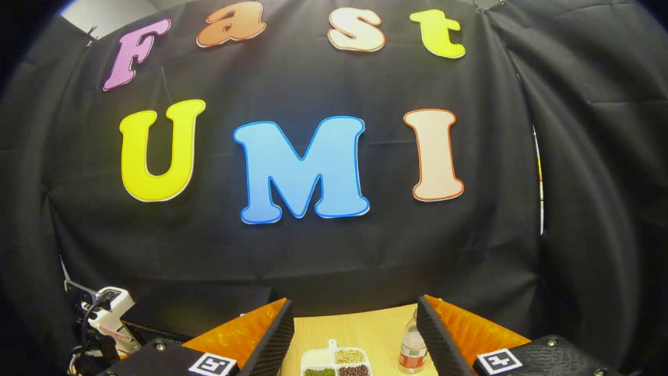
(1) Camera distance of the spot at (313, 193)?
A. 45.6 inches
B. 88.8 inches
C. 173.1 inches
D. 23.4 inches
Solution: D. 23.4 inches
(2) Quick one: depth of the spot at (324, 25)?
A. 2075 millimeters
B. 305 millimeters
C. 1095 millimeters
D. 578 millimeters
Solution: D. 578 millimeters
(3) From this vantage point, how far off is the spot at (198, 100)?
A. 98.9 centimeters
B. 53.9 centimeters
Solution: B. 53.9 centimeters
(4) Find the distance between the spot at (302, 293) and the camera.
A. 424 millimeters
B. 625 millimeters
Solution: B. 625 millimeters
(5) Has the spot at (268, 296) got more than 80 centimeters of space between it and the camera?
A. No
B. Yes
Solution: A. No
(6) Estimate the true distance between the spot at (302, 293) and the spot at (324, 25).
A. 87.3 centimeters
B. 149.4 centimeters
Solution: A. 87.3 centimeters
